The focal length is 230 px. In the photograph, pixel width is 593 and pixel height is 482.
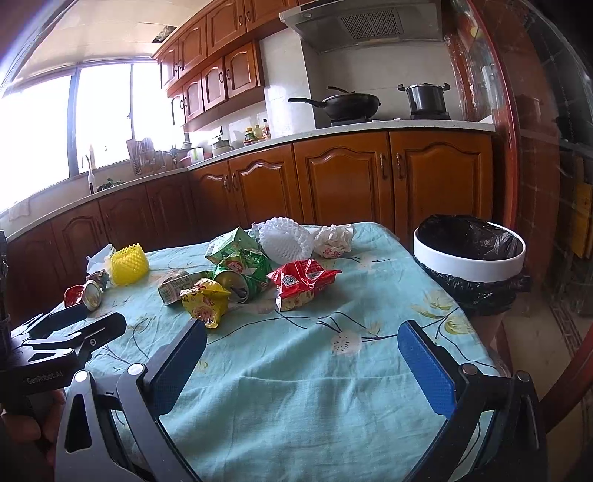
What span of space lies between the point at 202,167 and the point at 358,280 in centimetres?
141.1

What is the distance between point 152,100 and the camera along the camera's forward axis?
147.9 cm

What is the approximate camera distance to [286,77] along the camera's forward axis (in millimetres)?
1102

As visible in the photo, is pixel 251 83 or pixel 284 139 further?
pixel 251 83

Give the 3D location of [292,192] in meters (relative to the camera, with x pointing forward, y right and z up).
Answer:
(1.098, -0.044, 0.304)

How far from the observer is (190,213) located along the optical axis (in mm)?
1480

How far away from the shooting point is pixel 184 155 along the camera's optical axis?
170.3cm

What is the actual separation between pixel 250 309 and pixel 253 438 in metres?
0.165

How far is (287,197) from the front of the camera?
112.2 cm

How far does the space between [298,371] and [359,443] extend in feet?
0.254

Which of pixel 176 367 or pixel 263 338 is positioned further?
pixel 263 338

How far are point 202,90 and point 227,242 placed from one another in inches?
71.02

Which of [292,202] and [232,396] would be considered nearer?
[232,396]

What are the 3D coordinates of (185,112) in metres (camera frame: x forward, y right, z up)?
(1.548, -1.024, 1.264)

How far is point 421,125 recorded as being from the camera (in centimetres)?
67.3

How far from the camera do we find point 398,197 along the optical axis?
2.833 ft

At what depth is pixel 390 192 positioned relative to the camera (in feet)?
2.861
